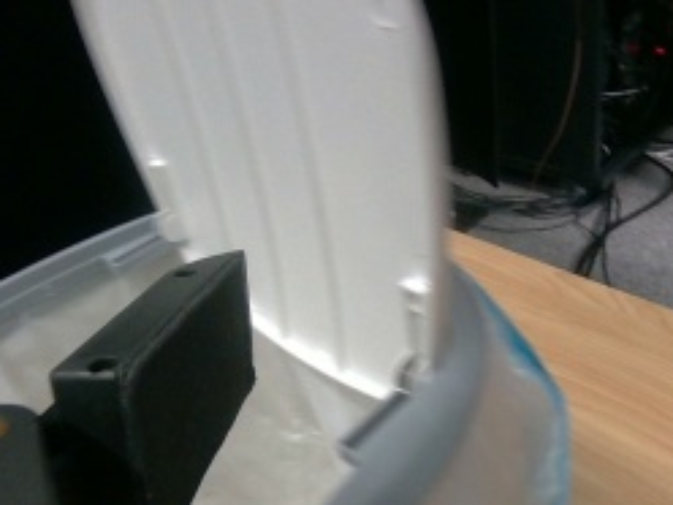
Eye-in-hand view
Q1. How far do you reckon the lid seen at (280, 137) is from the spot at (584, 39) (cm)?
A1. 143.4 cm

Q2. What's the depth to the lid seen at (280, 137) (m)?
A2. 0.169 m

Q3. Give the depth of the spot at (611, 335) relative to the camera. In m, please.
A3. 0.479 m

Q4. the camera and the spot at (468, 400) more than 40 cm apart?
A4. nope

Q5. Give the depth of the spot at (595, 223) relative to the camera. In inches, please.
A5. 64.7 in

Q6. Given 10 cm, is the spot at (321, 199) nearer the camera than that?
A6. nope

